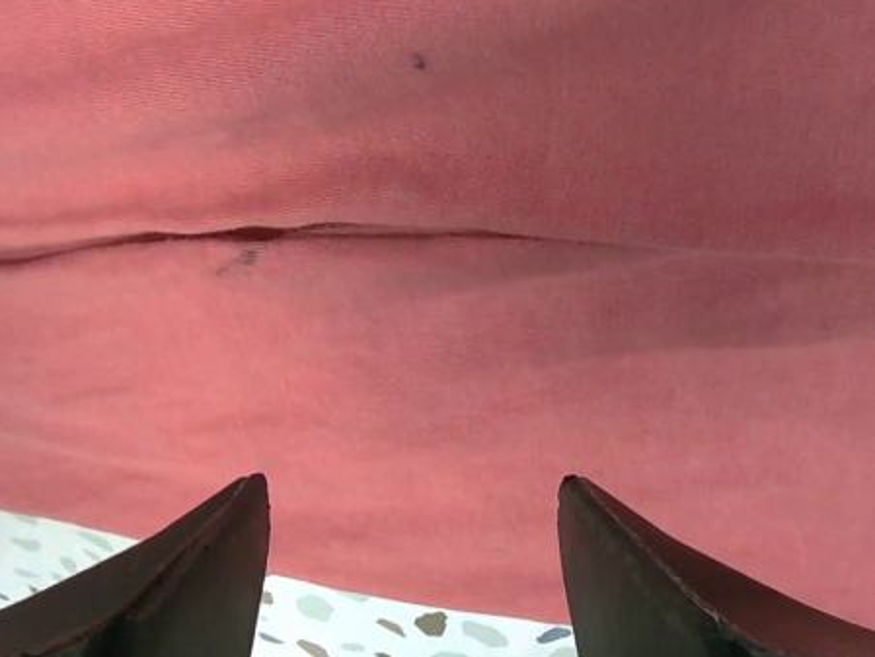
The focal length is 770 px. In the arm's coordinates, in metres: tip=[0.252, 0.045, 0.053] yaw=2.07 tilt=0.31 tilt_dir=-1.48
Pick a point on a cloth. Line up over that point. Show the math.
Cloth: pixel (418, 223)
Spot straight below the gripper: (467, 350)
Gap right in the image ≈ -0.011 m
Gap up in the image ≈ 0.034 m
Image right, in the arm's axes = (cos(yaw), sin(yaw)) = (cos(2.07), sin(2.07)) = (-0.479, 0.878)
Image up, in the arm's axes = (-sin(yaw), cos(yaw)) = (-0.878, -0.479)
Move = gap right × image right + gap up × image up = -0.011 × (-0.479, 0.878) + 0.034 × (-0.878, -0.479) = (-0.025, -0.026) m
New position = tip + move = (0.252, 0.045) + (-0.025, -0.026) = (0.227, 0.019) m
Length of the move = √((-0.025)² + (-0.026)²) = 0.036 m
Already lined up (within 0.02 m)? 0.036 ≥ 0.02, so no
